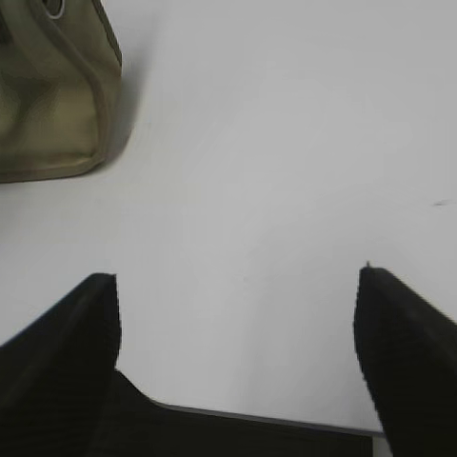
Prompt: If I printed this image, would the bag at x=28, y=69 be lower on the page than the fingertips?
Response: No

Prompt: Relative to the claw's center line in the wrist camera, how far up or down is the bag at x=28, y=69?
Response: Up 2.2 centimeters

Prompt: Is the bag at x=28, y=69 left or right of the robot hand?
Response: Left

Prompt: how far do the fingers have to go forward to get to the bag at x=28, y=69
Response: ~28.5 centimeters

